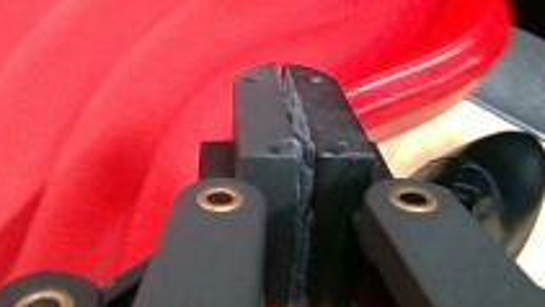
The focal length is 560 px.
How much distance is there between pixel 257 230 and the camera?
7.0 centimetres

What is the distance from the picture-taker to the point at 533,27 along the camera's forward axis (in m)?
1.373

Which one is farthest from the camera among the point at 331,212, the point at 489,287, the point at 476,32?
the point at 476,32

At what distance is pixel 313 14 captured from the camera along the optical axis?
16.7cm

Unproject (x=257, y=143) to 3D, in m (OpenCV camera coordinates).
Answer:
(-0.003, -0.002, 0.086)

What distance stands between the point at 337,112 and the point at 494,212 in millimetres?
390

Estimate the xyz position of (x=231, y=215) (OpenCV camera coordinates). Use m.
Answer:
(-0.005, 0.008, 0.073)

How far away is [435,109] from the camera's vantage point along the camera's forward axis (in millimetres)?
165

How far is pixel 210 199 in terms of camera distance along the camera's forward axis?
0.077 metres

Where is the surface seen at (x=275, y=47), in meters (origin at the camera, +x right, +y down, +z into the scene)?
(0.001, -0.030, 0.158)

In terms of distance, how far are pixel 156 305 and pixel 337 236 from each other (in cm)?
3.7

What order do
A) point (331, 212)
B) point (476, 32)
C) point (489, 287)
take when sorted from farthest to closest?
1. point (476, 32)
2. point (331, 212)
3. point (489, 287)

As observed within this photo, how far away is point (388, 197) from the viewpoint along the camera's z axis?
7.7cm

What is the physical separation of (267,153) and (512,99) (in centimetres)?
155.1

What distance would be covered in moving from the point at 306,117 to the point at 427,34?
0.101 meters

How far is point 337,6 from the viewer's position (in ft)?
0.560

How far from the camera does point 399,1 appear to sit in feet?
0.595

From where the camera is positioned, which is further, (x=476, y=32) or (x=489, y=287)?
(x=476, y=32)

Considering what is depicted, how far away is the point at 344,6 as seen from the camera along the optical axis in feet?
0.564

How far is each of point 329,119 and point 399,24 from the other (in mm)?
97

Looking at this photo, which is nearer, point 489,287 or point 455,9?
point 489,287

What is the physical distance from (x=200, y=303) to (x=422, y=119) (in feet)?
0.401
